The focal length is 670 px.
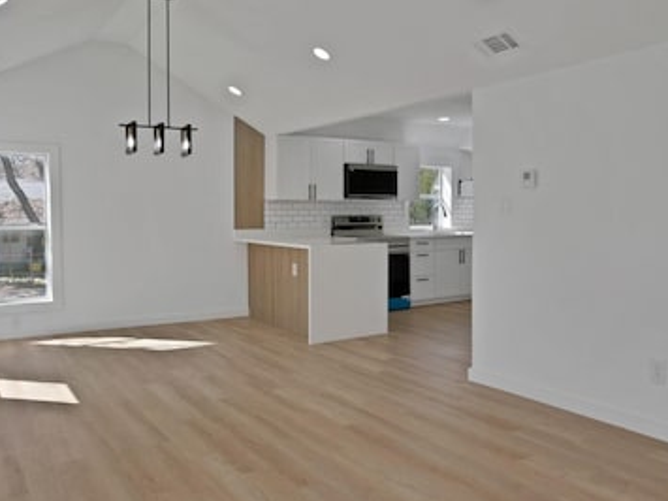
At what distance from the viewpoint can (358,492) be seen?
3.13m

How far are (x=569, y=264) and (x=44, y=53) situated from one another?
5.22 meters

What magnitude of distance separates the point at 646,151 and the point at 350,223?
4.99 meters

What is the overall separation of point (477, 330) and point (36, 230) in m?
4.49

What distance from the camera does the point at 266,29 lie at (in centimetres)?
525

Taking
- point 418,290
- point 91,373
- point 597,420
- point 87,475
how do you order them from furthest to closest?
point 418,290 → point 91,373 → point 597,420 → point 87,475

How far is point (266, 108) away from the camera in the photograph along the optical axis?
276 inches

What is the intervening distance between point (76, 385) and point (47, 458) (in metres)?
1.49

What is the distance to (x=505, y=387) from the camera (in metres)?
4.75

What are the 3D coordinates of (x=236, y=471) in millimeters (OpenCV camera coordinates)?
(-480, 1086, 3391)

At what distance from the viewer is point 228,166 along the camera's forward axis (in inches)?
304

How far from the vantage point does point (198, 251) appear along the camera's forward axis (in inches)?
300

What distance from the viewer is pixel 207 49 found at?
6.25m

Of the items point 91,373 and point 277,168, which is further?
point 277,168

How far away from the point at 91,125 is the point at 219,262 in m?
2.03

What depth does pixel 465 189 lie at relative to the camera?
9.59m

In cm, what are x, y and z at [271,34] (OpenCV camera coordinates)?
(-49, -173, 531)

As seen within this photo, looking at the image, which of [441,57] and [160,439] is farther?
[441,57]

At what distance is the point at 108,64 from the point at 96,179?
1.21 m

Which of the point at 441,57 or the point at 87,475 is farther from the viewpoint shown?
the point at 441,57

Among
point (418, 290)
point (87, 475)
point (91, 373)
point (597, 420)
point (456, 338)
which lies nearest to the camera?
point (87, 475)

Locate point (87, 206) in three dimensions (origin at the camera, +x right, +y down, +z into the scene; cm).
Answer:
(-252, -46, 696)

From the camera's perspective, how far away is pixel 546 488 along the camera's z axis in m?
3.13
